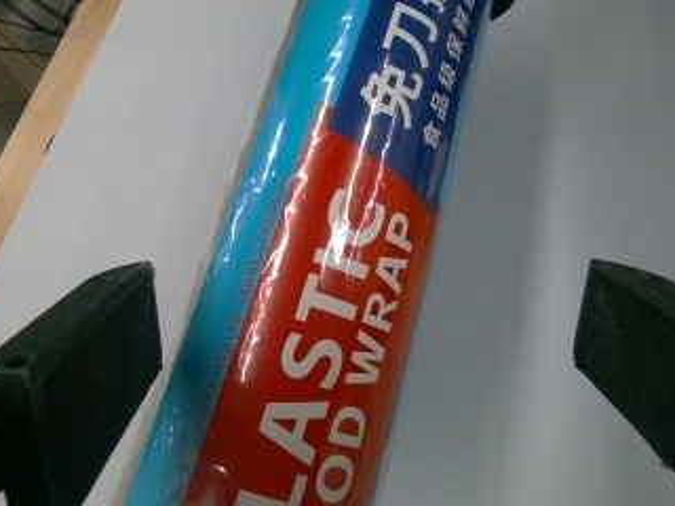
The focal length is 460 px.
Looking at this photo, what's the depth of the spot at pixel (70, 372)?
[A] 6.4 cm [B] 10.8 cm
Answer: [A] 6.4 cm
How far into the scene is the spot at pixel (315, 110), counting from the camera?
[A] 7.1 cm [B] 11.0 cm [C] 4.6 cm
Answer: [B] 11.0 cm
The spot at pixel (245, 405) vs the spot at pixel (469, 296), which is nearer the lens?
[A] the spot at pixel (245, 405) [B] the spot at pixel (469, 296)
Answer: [A] the spot at pixel (245, 405)
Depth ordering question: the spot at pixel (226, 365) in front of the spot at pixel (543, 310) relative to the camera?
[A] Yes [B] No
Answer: [A] Yes
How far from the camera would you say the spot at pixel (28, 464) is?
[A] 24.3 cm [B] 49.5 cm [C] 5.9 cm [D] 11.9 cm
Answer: [C] 5.9 cm
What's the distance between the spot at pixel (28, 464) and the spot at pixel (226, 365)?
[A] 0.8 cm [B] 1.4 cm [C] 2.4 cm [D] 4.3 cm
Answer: [D] 4.3 cm
